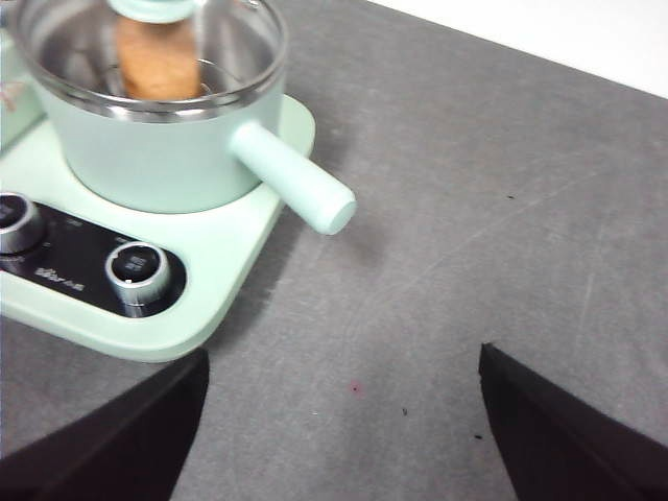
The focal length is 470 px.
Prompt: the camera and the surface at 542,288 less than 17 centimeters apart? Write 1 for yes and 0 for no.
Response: 0

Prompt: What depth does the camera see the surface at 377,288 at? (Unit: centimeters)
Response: 38.3

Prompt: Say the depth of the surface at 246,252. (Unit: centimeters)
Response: 31.6

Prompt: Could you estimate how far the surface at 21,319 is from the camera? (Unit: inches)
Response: 11.0

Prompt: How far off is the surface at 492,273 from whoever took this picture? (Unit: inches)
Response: 16.2

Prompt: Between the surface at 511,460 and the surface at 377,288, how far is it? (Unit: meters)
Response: 0.281

